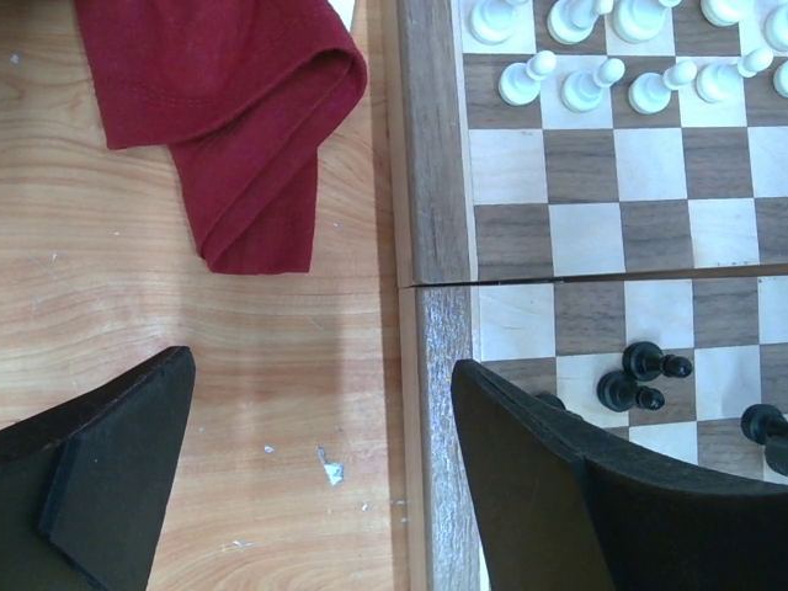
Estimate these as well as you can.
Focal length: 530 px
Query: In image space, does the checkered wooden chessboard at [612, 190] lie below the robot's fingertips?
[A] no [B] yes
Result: [A]
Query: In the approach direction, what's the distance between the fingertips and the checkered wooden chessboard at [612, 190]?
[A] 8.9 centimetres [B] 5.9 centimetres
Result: [A]
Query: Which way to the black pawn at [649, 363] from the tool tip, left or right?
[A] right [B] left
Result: [A]
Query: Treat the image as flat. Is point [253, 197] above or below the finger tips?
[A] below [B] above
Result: [B]
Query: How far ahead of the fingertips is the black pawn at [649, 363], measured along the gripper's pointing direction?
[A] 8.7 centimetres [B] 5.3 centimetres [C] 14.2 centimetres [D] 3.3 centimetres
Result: [D]
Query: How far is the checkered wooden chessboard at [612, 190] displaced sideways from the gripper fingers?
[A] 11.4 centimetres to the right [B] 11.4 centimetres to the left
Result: [A]
